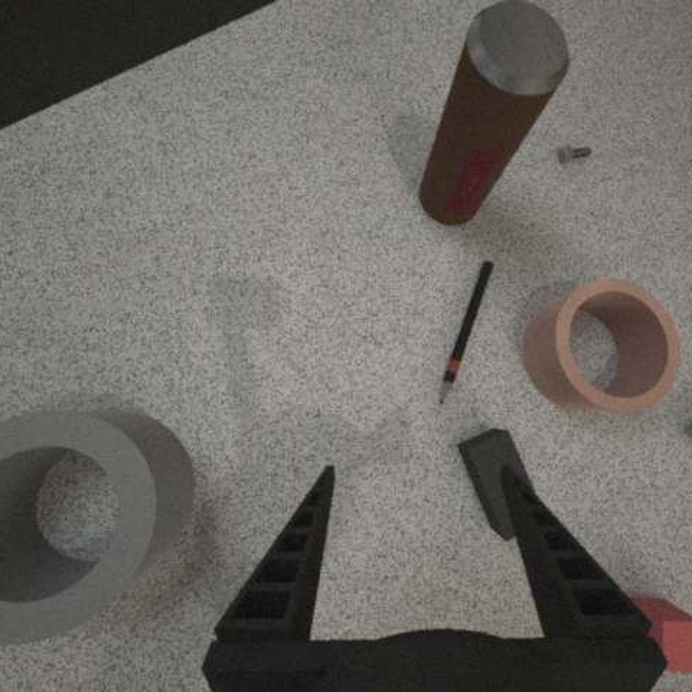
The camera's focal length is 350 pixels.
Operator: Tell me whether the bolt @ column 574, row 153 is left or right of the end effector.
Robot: right
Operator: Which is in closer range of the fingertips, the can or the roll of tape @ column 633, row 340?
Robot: the can
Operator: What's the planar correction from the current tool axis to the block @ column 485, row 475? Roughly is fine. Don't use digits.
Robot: right fifty-one millimetres, down sixty-nine millimetres
